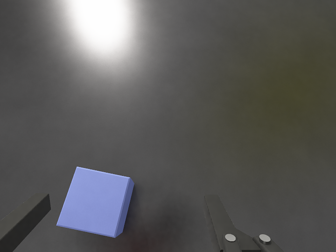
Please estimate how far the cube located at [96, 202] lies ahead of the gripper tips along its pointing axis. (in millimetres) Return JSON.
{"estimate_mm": 28}
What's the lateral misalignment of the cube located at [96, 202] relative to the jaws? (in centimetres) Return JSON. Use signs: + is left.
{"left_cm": 2.9}
